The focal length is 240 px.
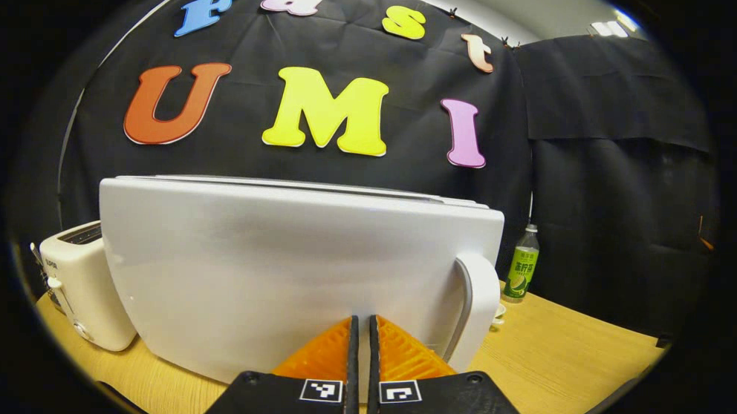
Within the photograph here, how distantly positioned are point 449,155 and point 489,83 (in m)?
0.485

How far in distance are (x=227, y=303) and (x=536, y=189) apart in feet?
3.524

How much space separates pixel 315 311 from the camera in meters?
0.128

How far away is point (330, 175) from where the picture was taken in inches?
23.28

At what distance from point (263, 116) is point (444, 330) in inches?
24.25

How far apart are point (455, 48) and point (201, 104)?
3.013ft

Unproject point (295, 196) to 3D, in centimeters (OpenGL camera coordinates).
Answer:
(-3.9, 0.6, -12.1)

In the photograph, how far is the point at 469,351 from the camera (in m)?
0.127

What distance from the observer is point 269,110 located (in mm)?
527

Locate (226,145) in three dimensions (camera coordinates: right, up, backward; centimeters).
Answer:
(-34.7, 17.3, -48.9)

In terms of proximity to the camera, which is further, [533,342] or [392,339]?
[533,342]

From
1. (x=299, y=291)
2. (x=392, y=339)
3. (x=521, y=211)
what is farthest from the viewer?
(x=521, y=211)

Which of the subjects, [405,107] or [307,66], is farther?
[405,107]

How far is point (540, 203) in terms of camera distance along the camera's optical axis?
802mm

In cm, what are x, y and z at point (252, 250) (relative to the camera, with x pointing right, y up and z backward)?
(-6.4, -2.7, -11.8)

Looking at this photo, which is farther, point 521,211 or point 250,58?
point 521,211

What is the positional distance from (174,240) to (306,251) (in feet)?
0.278

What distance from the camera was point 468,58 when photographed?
2.400 ft

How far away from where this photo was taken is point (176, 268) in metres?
0.107

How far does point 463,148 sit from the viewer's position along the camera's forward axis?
719 millimetres

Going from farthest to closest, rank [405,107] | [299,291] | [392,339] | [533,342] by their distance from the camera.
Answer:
[405,107] > [533,342] > [299,291] > [392,339]

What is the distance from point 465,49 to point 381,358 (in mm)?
1127

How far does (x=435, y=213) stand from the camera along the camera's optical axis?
0.138 metres
